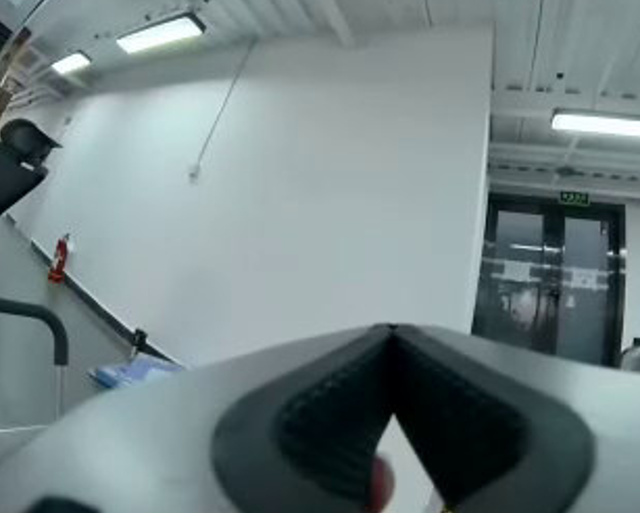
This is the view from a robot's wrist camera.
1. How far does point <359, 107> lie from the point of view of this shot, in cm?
Point <359, 107> has a depth from the camera of 168 centimetres.
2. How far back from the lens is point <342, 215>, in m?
The range from the camera to point <342, 215> is 1.61 metres.
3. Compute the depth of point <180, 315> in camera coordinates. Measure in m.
Relative to the camera, point <180, 315> sits at a depth of 2.00 metres.
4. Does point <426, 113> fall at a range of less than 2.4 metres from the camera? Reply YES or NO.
YES
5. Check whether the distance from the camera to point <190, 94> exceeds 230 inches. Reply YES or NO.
NO
